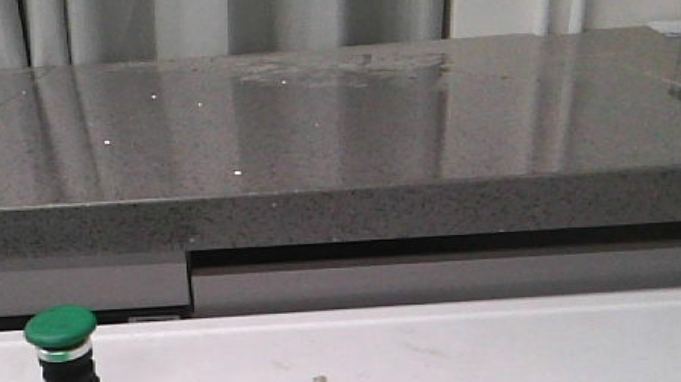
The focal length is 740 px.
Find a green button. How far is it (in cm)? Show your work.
Position in the image: (62, 326)
Edge pixels: (27, 339), (95, 316)
Apparent size = √((95 − 27)² + (339 − 316)²) = 72 px
Real size ≈ 3.8 cm
Distance from the camera = focal length × real size / apparent size = 740 × 3.8 / 72 = 39.1 cm
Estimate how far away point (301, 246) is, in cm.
55.8
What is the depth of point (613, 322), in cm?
52.4
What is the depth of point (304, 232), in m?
0.524
